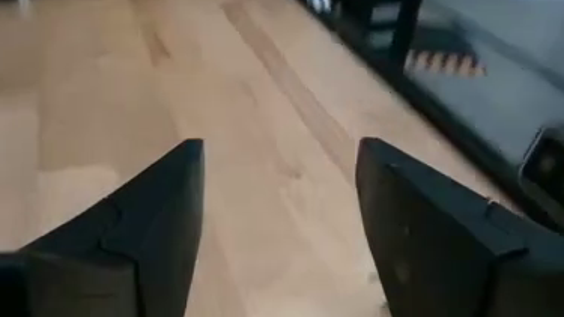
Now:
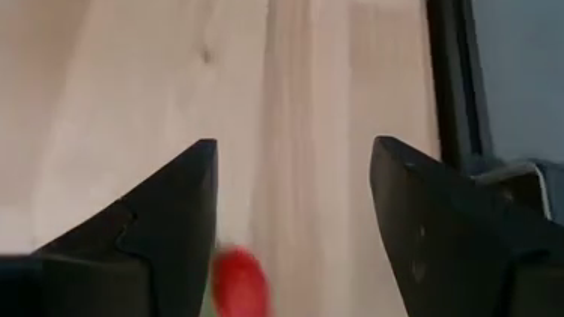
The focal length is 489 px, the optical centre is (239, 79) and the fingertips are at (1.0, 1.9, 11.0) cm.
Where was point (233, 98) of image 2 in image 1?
[333, 191]
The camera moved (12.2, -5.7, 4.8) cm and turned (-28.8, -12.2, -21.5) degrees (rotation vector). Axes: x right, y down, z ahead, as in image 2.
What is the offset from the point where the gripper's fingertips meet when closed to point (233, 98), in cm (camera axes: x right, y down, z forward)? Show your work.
Same point in image 1: (333, 191)
Lens distortion: small
With the camera's turn undone = (333, 191) rotated by (28.8, 12.2, 21.5) degrees = (442, -6)
Parallax in x = 442 - 233 = 209 px
Pixels from centre = 442 - 239 = 203 px
Depth = (focal length * move right - pixels from centre * move ahead) / parallax = (489 * 12.2 - 203 * 4.8) / 209 = (5965.8 - 974.4) / 209 = 4991.4 / 209 = 23.9 cm
Right of the camera = (x - centre x) * depth / focal length = (233 - 239) * 23.9 / 489 = -0.3 cm
Down from the camera = (y - centre y) * depth / focal length = (98 - 79) * 23.9 / 489 = 0.9 cm
Offset = (right, down, depth) - fingertips = (-0.3, 0.9, 23.9) - (1.0, 1.9, 11.0) = (-1.3, -1.0, 12.9) cm
Between the fingers? no
